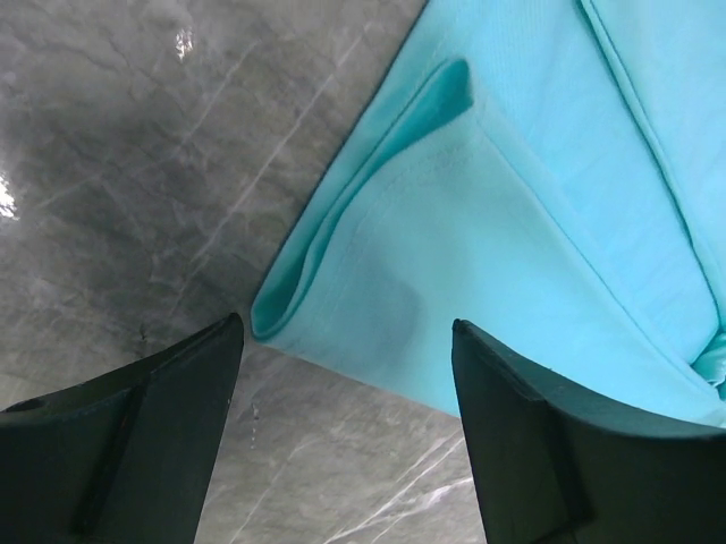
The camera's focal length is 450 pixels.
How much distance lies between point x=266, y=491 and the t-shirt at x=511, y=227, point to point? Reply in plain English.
Roughly 155 mm in a straight line.
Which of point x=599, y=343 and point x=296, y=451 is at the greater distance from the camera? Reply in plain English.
Farther: point x=599, y=343
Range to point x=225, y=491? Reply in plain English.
I'd estimate 182 mm.
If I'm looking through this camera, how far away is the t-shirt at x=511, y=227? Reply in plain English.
I'd say 185 mm.
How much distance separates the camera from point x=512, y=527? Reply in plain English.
That's 89 mm.
